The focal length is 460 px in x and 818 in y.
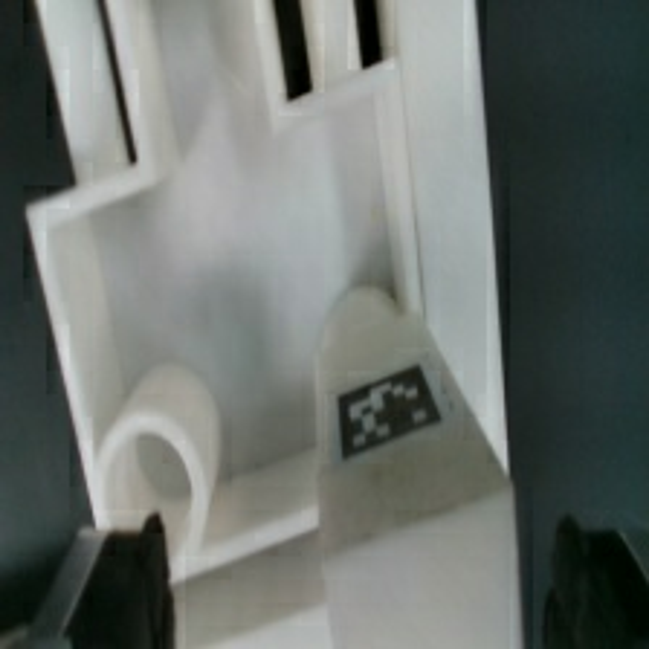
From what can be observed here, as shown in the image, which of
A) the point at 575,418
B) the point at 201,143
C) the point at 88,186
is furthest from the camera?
the point at 575,418

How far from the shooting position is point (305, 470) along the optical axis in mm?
158

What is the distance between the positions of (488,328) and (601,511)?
8.5 cm

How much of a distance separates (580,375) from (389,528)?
0.127 meters

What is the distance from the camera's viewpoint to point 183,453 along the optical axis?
0.136 metres

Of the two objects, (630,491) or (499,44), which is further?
(630,491)

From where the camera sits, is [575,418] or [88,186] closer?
[88,186]

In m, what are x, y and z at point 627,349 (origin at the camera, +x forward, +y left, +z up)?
(0.170, -0.110, -0.006)

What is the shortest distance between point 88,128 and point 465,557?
121mm

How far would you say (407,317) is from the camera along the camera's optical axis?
13.4cm

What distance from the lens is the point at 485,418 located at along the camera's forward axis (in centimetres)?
13.9

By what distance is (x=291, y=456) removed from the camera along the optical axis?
166 mm

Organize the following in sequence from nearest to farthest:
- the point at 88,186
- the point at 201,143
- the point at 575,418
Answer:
1. the point at 88,186
2. the point at 201,143
3. the point at 575,418

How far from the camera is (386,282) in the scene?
0.519 feet

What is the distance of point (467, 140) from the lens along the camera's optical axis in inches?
4.98

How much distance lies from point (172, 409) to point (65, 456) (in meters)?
0.053

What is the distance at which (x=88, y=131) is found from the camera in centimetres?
13.3

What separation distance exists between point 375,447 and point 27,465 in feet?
0.445

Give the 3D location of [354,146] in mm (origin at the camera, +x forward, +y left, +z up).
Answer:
(152, -9, 32)

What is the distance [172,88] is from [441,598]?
0.119 metres

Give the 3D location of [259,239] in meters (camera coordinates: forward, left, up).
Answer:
(0.154, 0.024, 0.015)

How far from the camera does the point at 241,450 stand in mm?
165

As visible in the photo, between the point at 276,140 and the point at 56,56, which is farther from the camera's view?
the point at 276,140
